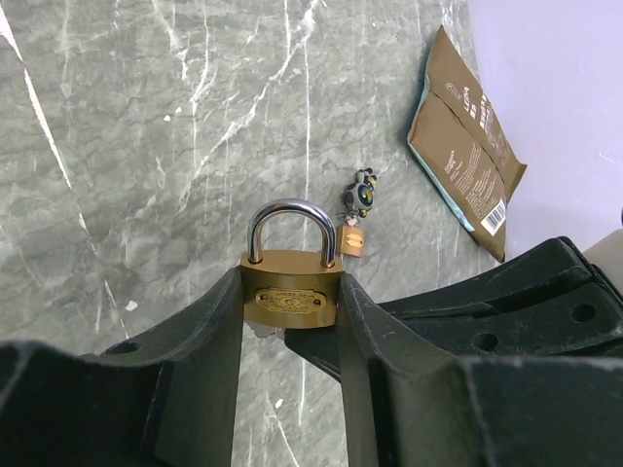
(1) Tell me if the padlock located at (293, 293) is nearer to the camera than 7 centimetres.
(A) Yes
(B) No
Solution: B
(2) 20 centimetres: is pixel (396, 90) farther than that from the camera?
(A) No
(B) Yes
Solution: B
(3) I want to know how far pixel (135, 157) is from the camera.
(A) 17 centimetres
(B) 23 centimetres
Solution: B
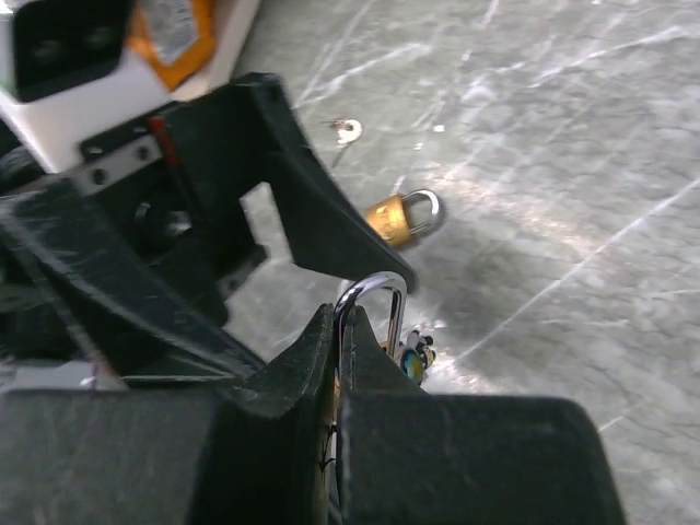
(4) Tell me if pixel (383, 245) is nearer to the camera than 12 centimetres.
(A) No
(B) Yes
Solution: A
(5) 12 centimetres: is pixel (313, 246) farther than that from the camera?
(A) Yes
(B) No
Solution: A
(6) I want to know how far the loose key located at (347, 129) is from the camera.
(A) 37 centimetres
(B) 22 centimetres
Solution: A
